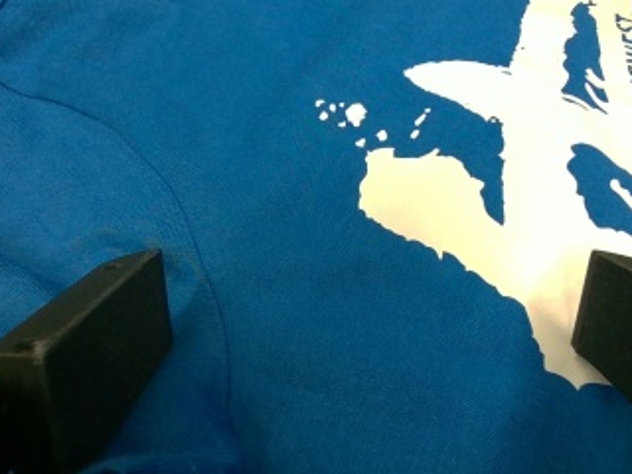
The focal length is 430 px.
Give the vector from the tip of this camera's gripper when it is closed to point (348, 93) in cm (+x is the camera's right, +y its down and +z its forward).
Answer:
(-0.5, -4.7, 0.4)

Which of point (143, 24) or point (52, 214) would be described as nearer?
point (52, 214)

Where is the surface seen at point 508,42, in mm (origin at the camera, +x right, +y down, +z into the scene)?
(60, -60, 130)

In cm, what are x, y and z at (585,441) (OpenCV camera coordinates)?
(4.9, 3.7, 7.6)

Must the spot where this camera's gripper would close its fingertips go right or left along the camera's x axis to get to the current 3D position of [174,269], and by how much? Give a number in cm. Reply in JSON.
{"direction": "left", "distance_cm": 4.5}

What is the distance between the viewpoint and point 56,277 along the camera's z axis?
94mm

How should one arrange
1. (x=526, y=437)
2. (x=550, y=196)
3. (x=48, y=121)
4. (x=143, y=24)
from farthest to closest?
(x=143, y=24), (x=48, y=121), (x=550, y=196), (x=526, y=437)

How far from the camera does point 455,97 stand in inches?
4.54

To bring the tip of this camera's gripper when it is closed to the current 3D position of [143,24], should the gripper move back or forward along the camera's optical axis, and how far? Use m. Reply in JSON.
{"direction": "forward", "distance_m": 0.027}

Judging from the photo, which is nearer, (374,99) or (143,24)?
(374,99)

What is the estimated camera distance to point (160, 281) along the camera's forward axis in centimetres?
8.2

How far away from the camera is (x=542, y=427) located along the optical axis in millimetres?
77

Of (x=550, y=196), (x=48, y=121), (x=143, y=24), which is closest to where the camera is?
(x=550, y=196)

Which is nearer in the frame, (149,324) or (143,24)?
(149,324)

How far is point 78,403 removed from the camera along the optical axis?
0.195ft

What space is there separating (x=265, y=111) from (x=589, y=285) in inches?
3.34

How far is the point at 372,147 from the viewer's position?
0.106 meters

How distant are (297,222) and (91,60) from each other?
8.8 centimetres

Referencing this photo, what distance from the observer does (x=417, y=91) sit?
0.383 feet

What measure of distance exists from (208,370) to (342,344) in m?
0.027

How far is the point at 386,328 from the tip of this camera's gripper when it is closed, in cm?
2.9

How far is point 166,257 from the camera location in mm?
95

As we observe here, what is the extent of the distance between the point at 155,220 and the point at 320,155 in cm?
4.1

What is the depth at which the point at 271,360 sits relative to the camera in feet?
0.276

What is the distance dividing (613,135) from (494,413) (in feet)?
0.256

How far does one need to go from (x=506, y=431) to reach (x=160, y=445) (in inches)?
2.45

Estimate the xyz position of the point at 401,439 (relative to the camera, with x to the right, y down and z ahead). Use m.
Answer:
(0.016, 0.037, 0.078)
